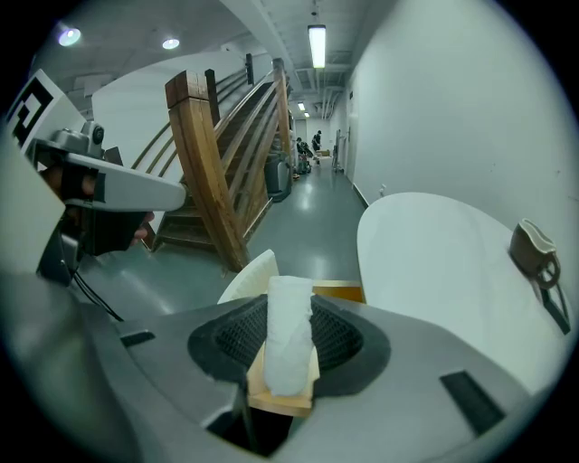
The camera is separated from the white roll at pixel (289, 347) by 89 mm.
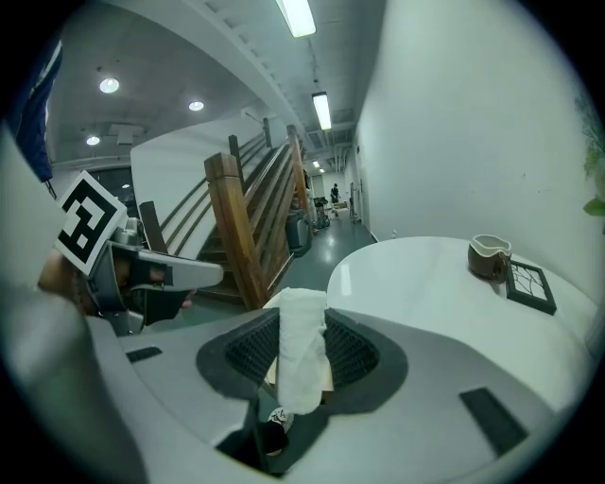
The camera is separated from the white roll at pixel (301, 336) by 90 mm.
